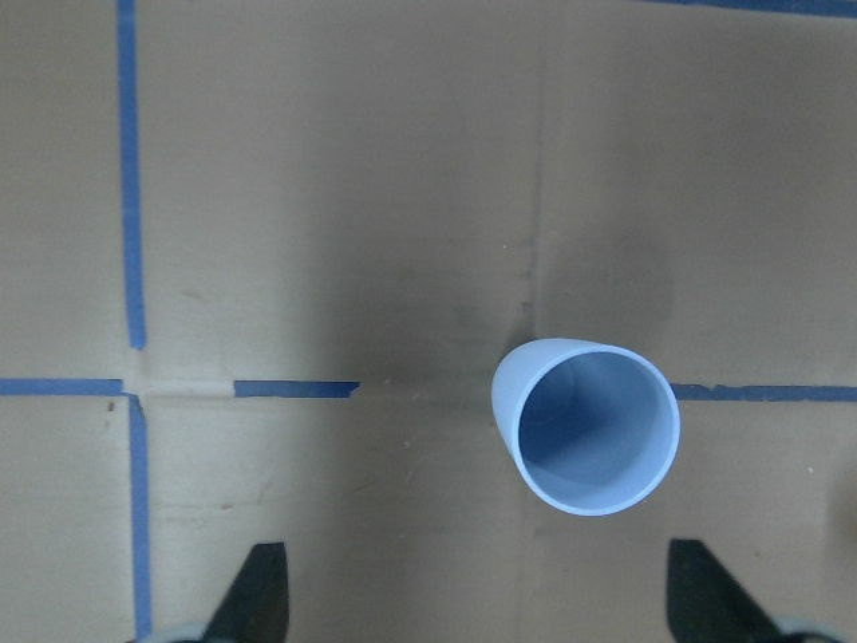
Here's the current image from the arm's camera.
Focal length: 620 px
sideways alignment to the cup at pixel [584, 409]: right: 8 cm
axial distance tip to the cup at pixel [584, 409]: 21 cm
